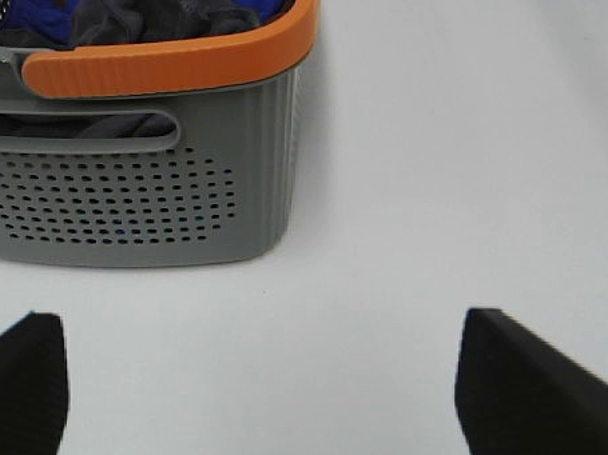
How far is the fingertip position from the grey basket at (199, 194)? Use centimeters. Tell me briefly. Estimated at 27.4 centimetres.
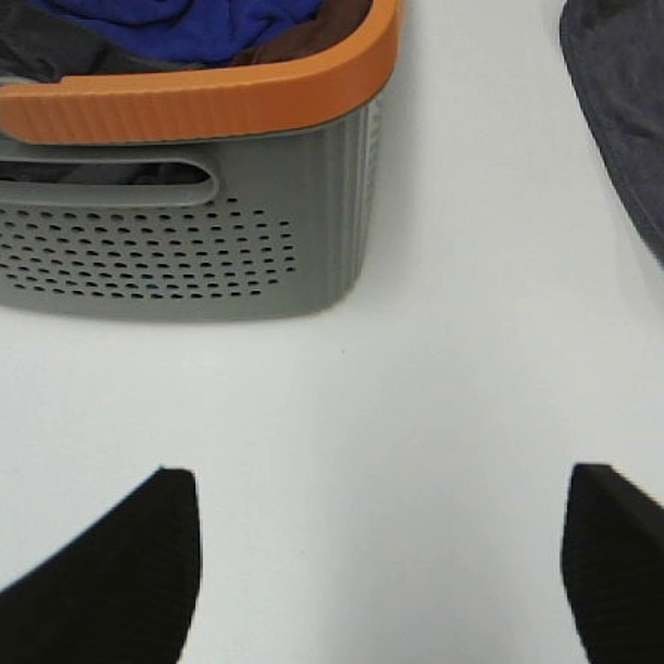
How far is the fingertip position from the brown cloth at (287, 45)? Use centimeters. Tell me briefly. Estimated at 39.3 centimetres.
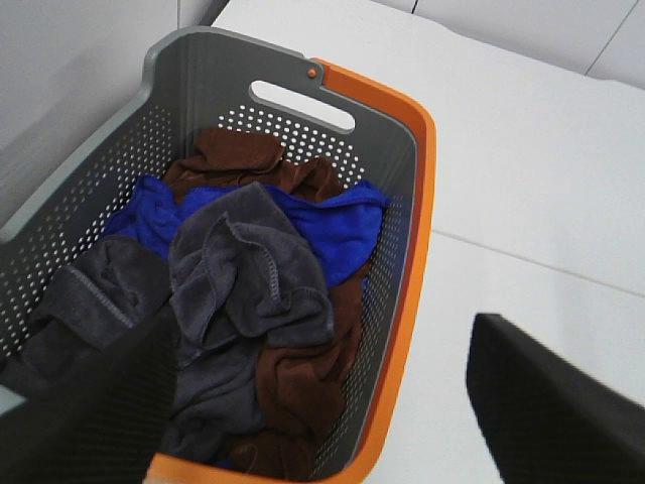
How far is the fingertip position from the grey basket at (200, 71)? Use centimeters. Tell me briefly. Estimated at 43.5 centimetres.
